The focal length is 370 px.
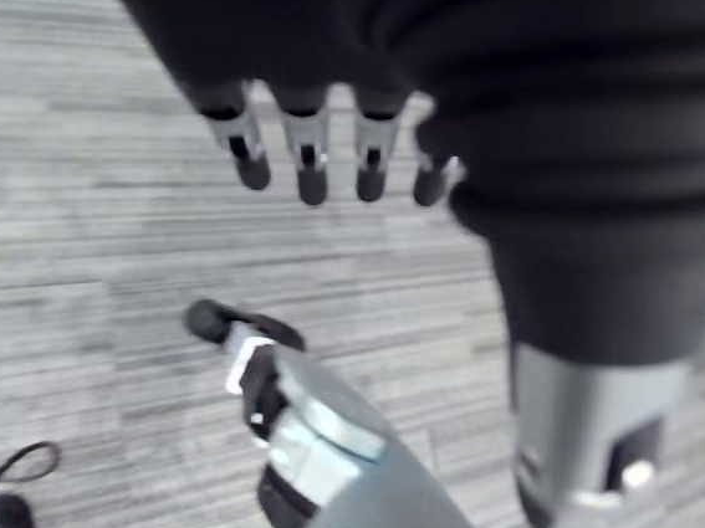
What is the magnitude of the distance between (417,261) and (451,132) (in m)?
0.651

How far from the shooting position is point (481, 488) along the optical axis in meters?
0.660

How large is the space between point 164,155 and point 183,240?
140mm

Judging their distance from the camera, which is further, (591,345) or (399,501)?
(399,501)

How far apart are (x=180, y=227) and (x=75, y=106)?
237 millimetres

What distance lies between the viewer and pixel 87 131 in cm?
56.7

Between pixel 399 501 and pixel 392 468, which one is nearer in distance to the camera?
pixel 399 501

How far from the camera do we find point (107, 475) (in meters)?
0.487

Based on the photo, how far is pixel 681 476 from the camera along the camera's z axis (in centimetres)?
82.7

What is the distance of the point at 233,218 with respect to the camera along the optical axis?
61.0 centimetres

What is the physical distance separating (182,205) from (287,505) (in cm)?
48.6

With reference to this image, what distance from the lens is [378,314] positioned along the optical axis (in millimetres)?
661

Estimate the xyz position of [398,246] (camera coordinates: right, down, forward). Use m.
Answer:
(0.085, -0.034, 0.701)

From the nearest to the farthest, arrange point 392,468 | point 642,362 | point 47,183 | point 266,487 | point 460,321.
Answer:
point 642,362 < point 392,468 < point 266,487 < point 47,183 < point 460,321

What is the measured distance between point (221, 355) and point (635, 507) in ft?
2.940

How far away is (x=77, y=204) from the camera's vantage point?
21.39 inches

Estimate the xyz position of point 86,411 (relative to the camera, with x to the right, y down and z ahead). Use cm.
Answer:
(-35.7, 19.8, 49.4)

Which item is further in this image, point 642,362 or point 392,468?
point 392,468

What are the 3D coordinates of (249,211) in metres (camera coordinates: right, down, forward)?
(-0.172, -0.088, 0.621)

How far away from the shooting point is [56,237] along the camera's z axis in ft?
1.725

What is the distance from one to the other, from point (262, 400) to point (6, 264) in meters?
0.471

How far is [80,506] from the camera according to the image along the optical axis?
0.470 metres

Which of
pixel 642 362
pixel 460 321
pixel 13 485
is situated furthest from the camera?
pixel 460 321
